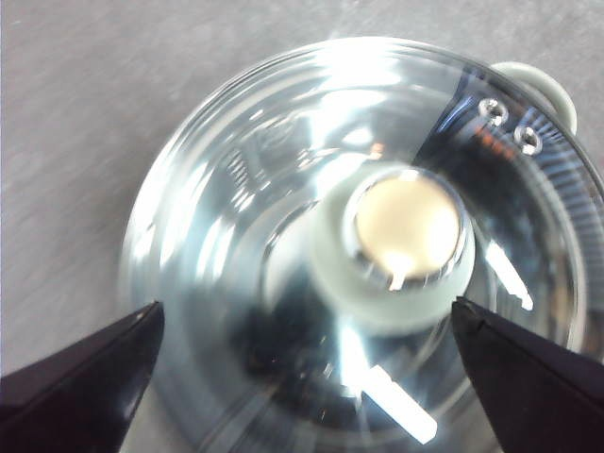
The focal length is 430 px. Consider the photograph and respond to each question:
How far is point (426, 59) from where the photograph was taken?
0.234 meters

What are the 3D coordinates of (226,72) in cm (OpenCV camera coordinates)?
(-7.6, -14.3, 39.6)

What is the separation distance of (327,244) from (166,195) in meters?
0.097

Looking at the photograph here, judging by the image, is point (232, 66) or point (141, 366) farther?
point (232, 66)

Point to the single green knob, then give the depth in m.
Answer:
(400, 248), 0.157 m

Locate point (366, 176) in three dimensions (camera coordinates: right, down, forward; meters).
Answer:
(0.022, -0.020, 0.167)

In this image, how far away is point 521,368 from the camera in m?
0.098

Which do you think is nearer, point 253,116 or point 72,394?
point 72,394

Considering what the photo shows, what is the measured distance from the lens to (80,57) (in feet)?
1.321

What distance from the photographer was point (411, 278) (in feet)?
0.514

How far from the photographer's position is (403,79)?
0.788ft

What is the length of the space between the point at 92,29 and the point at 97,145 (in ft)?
0.404

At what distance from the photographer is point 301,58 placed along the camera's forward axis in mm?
233

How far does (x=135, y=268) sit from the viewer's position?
0.211 metres

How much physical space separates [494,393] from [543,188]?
0.165 m

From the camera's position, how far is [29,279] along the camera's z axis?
34.8 centimetres

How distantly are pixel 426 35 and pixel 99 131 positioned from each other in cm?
31.4

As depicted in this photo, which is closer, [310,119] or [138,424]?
[310,119]
